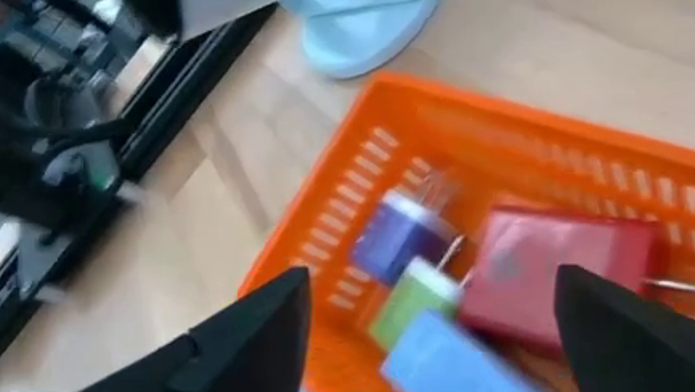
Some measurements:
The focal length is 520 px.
Input: Does the red block at pixel (528, 269) lie farther from the camera than the point at (562, 331)?
A. Yes
B. No
Output: A
Input: Does the point at (196, 68) lie farther from the camera than the point at (567, 95)?
A. No
B. Yes
Output: B
Input: Does the point at (604, 179) lie farther from the camera than the point at (458, 259)?
A. Yes
B. No
Output: B
